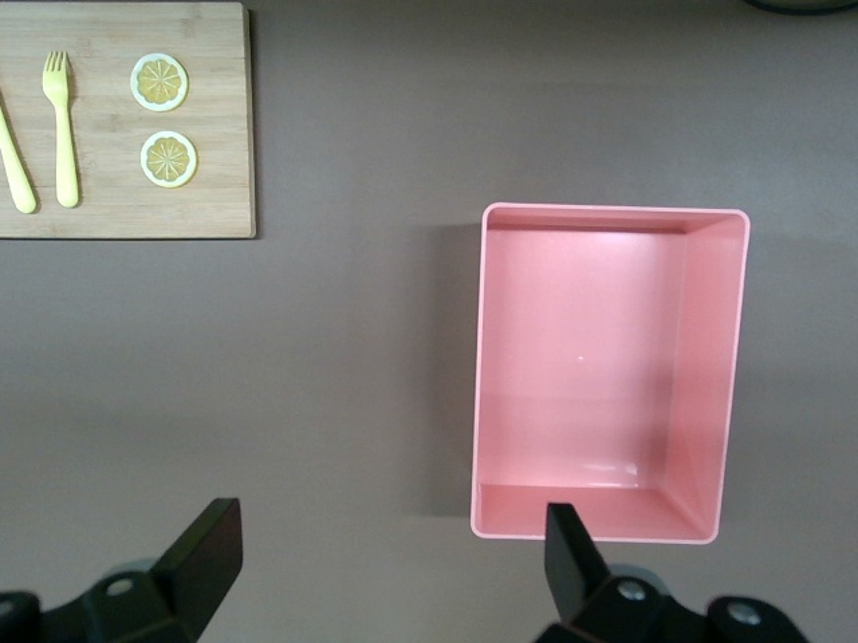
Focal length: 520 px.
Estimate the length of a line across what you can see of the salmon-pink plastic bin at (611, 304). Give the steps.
Real size ~ 25.4 cm
Opposite edges: (476, 369), (732, 378)
Size in the image = sqrt((732 - 476)**2 + (378 - 369)**2) = 256 px
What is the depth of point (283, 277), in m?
0.577
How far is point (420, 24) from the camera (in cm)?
54.1
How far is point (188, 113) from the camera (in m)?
0.548
